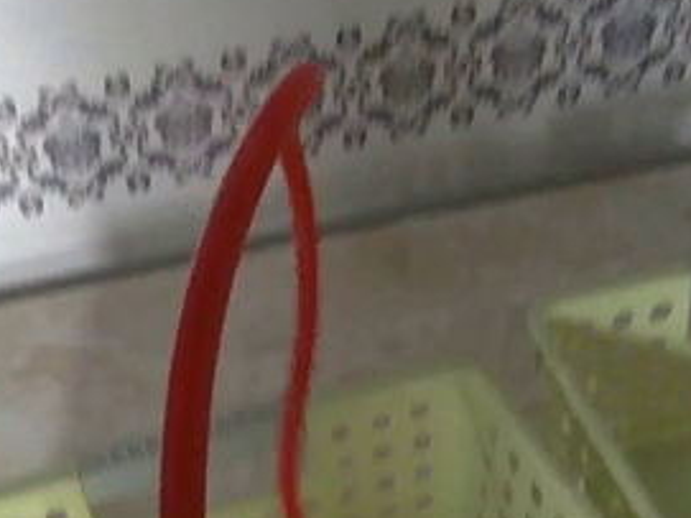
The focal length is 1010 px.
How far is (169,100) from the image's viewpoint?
0.517m

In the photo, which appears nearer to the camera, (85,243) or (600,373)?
(600,373)

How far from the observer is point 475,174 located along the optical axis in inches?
23.35

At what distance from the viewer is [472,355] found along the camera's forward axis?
18.86 inches

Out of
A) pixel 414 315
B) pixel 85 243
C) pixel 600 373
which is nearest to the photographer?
pixel 600 373

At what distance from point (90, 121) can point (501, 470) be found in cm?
28.3

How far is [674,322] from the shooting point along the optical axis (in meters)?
0.398

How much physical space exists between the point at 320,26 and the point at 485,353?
7.15 inches

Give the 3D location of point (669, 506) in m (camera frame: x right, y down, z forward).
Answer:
(0.123, 0.096, 0.405)

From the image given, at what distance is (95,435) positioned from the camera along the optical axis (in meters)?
0.448

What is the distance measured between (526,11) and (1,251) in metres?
0.305

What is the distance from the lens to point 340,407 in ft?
1.143

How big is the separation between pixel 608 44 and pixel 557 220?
97 millimetres

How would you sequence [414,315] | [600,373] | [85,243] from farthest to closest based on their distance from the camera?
1. [85,243]
2. [414,315]
3. [600,373]

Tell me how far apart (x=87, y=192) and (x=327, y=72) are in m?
0.141

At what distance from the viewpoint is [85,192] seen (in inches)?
20.96

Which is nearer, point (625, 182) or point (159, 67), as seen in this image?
point (159, 67)

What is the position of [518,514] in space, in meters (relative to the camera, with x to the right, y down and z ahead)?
(0.057, 0.086, 0.345)

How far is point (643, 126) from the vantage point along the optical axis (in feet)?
1.987

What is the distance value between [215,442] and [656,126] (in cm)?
37.1

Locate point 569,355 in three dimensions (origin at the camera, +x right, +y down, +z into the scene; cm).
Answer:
(8.3, 3.7, 39.4)

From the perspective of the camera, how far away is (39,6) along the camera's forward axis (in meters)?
0.470

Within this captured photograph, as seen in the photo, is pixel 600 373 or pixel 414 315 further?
pixel 414 315
